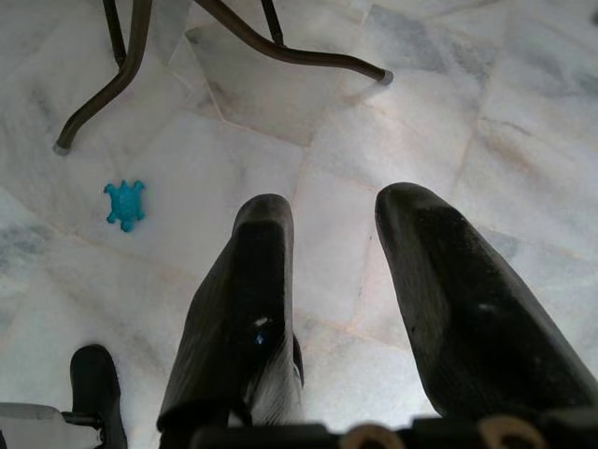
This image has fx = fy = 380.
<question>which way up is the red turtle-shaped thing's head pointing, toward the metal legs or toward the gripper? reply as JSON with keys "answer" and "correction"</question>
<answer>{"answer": null, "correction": "the turtle-shaped thing is blue, not red"}</answer>
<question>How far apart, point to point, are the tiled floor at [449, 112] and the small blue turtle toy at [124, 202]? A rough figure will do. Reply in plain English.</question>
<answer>The 3D distance between the tiled floor at [449, 112] and the small blue turtle toy at [124, 202] comes to 25 in.</answer>
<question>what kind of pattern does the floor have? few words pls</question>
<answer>grey marble-like veining</answer>
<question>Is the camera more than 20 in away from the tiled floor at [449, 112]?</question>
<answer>Yes.</answer>
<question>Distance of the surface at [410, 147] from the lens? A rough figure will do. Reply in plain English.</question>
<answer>From the viewpoint of this photo, the surface at [410, 147] is 28 in away.</answer>
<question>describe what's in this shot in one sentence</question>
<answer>Two black gripper fingers point out over a pale marble-look floor, with a small blue turtle-shaped object to the left, brown metal legs at the top and a dark rounded object at the lower left.</answer>
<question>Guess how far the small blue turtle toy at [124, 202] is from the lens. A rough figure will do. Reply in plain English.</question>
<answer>The small blue turtle toy at [124, 202] lies at roughly 26 in from the camera.</answer>
